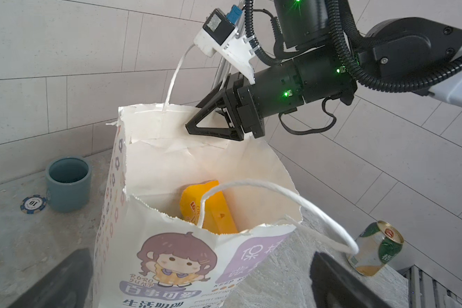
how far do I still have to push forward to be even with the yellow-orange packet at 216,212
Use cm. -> Still 23.2 cm.
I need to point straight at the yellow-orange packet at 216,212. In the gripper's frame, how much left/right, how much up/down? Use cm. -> Move the gripper 2.9 cm right and 21.2 cm down.
